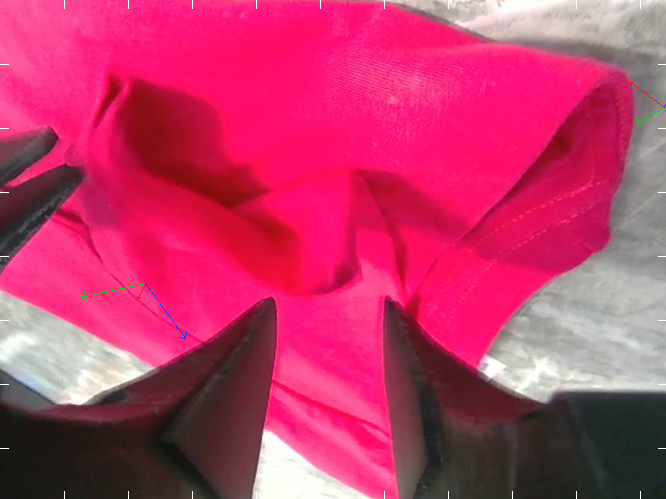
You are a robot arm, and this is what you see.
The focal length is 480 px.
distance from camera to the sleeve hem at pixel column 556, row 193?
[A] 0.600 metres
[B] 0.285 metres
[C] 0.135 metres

[C]

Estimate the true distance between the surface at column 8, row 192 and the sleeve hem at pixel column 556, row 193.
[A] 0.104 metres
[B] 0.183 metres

[B]

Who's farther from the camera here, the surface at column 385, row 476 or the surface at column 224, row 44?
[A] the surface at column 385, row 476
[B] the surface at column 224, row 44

[A]

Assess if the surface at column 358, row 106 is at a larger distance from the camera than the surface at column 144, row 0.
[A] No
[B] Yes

[A]

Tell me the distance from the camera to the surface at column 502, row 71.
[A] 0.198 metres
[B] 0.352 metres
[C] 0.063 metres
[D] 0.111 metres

[D]

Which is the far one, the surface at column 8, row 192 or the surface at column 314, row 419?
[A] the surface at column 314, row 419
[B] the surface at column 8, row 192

[A]

